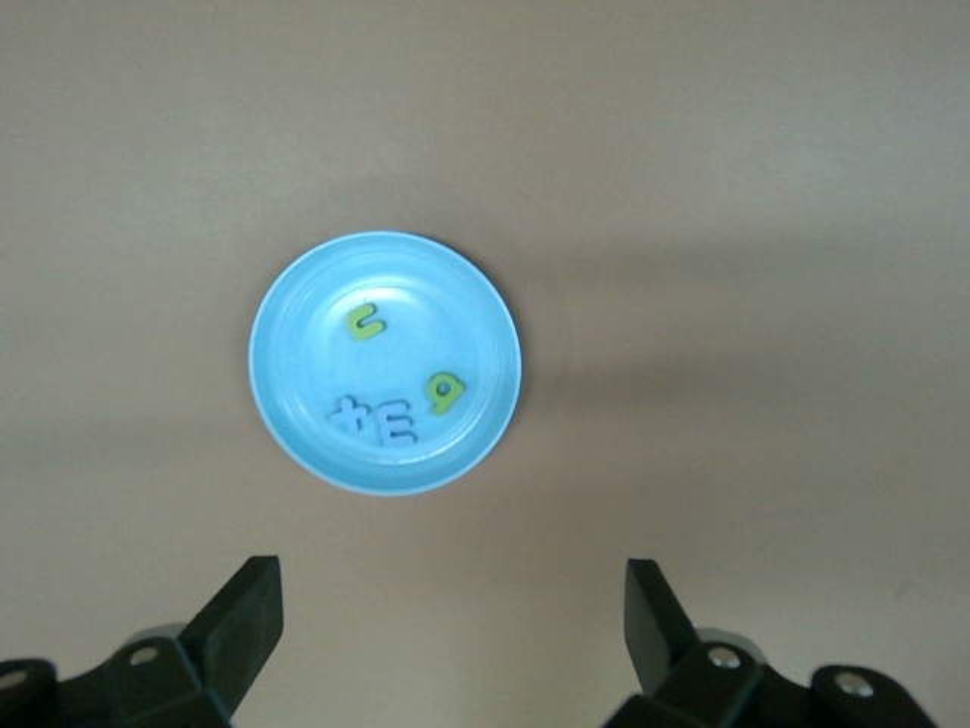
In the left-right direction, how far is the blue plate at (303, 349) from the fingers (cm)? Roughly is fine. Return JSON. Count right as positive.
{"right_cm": -13}
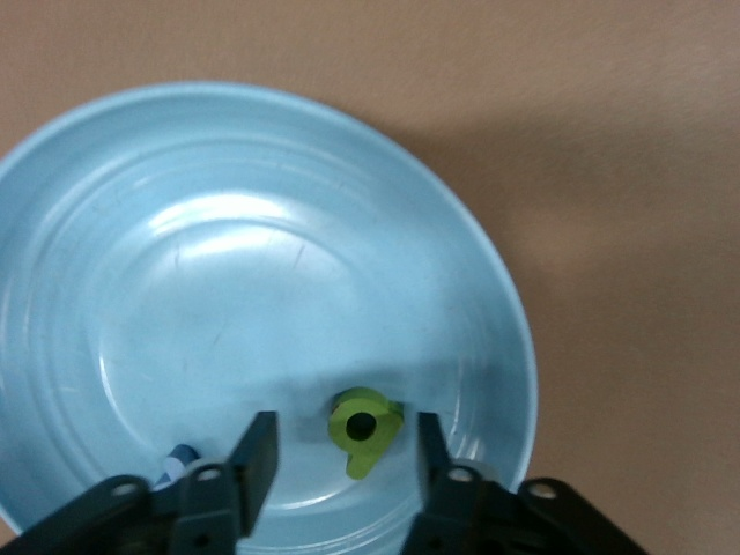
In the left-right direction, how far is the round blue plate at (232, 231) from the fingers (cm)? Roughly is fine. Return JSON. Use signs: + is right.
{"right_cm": -4}
